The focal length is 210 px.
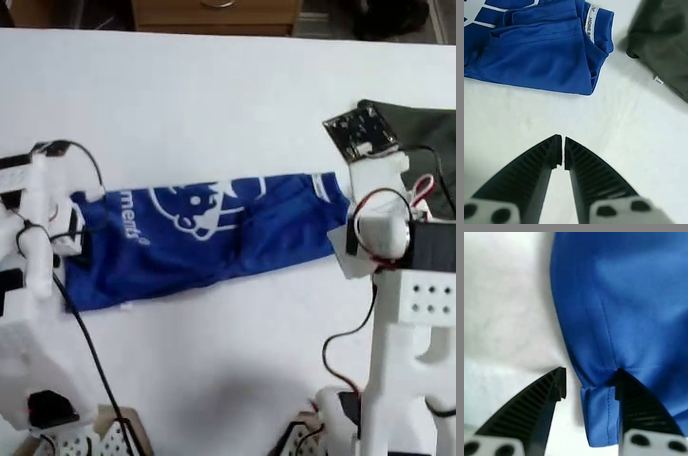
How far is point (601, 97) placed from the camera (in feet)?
0.867

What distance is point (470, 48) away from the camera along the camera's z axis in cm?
22.8

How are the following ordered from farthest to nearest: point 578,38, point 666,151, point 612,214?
point 666,151, point 578,38, point 612,214

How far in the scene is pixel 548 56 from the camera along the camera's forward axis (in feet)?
0.770

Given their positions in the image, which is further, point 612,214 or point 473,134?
point 473,134

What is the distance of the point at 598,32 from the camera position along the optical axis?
23.6 cm

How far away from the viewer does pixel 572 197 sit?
0.269m

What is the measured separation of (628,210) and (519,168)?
5.2cm

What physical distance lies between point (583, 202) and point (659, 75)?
0.697ft

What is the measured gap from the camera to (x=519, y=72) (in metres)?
0.235

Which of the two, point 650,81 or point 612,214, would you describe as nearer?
point 612,214

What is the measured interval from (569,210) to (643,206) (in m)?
0.217

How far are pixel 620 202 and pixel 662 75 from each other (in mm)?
211

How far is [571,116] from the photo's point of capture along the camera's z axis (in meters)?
0.260

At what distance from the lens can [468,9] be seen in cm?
22.8

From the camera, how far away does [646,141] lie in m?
0.279

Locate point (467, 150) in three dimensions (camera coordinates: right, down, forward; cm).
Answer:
(-12.7, 4.5, 24.4)

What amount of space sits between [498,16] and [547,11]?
54 mm

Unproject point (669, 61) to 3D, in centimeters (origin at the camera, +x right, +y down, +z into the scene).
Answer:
(10.9, -5.9, 24.8)

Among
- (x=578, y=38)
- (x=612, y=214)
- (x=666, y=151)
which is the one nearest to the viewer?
(x=612, y=214)

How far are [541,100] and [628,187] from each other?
183 millimetres

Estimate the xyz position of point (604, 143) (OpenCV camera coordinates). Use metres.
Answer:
(0.036, 0.040, 0.270)

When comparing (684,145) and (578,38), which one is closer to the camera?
(578,38)
